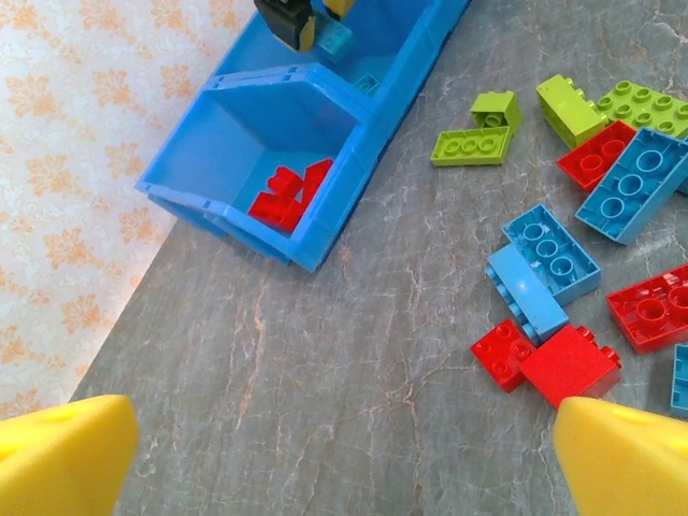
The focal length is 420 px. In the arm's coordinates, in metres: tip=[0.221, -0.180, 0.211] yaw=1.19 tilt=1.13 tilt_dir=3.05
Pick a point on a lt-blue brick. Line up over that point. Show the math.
Lt-blue brick: at (533, 306)
Going straight down, the gripper lands at: (537, 492)
Error right in the image: about 0.027 m
Error up in the image: about 0.094 m
Image right, in the arm's axes = (cos(yaw), sin(yaw)) = (cos(1.19), sin(1.19)) = (0.372, 0.928)
Image up, in the arm's axes = (-sin(yaw), cos(yaw)) = (-0.928, 0.372)
Move = error right * image right + error up * image up = 0.027 * (0.372, 0.928) + 0.094 * (-0.928, 0.372) = (-0.077, 0.060) m
Goal = tip + move = (0.221, -0.180) + (-0.077, 0.060) = (0.144, -0.120) m
Length of the move = sqrt((-0.077)^2 + 0.060^2) = 0.098 m
Lined up already (within 0.02 m)? 0.098 >= 0.02, so no
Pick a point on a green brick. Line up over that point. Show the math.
Green brick: at (474, 145)
Going straight down, the gripper lands at: (537, 492)
Error right in the image: about 0.017 m, after correcting for the viewing angle (in raw pixels, the point is left of the landing spot)
Error up in the image: about 0.260 m
Image right, in the arm's axes = (cos(yaw), sin(yaw)) = (cos(1.19), sin(1.19)) = (0.372, 0.928)
Image up, in the arm's axes = (-sin(yaw), cos(yaw)) = (-0.928, 0.372)
Move = error right * image right + error up * image up = 0.017 * (0.372, 0.928) + 0.260 * (-0.928, 0.372) = (-0.235, 0.112) m
Goal = tip + move = (0.221, -0.180) + (-0.235, 0.112) = (-0.014, -0.068) m
Length of the move = sqrt((-0.235)^2 + 0.112^2) = 0.260 m
Lined up already (within 0.02 m)? 0.260 >= 0.02, so no
